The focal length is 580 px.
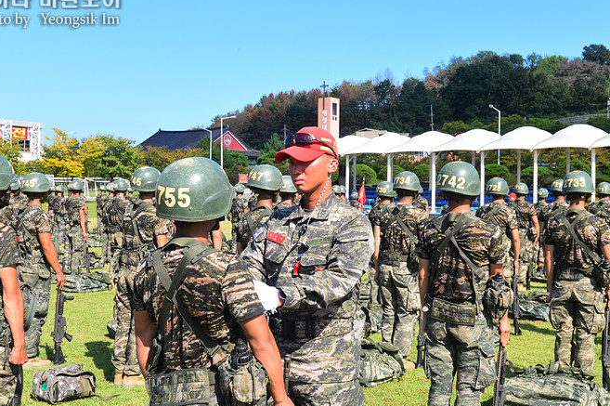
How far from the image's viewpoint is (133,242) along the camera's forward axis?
8.55 meters

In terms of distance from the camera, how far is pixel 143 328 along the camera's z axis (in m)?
3.22

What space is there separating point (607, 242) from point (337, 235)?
4933mm

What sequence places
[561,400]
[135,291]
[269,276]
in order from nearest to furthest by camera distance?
1. [135,291]
2. [269,276]
3. [561,400]

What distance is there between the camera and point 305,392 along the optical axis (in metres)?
3.65

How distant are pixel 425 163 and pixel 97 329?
142 feet

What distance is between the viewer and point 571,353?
754cm

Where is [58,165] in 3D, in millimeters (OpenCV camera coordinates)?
(-20214, -3051, 48786)

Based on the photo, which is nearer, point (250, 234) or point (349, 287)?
point (349, 287)

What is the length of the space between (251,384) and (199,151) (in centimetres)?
5731

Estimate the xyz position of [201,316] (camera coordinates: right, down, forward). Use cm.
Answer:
(-53, 58, 302)

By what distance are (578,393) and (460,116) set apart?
71720 mm

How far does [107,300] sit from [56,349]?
530 cm

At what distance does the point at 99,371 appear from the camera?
8.49 meters

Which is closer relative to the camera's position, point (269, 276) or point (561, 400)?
point (269, 276)

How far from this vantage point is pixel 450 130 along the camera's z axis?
59500 mm

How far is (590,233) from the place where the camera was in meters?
7.23

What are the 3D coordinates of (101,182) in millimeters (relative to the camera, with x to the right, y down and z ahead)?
(-18043, -1811, 52540)

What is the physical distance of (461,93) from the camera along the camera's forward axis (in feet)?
247

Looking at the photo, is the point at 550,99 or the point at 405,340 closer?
the point at 405,340

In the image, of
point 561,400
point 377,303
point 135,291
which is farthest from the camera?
point 377,303

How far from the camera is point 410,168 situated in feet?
166

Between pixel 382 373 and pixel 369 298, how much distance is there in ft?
14.2
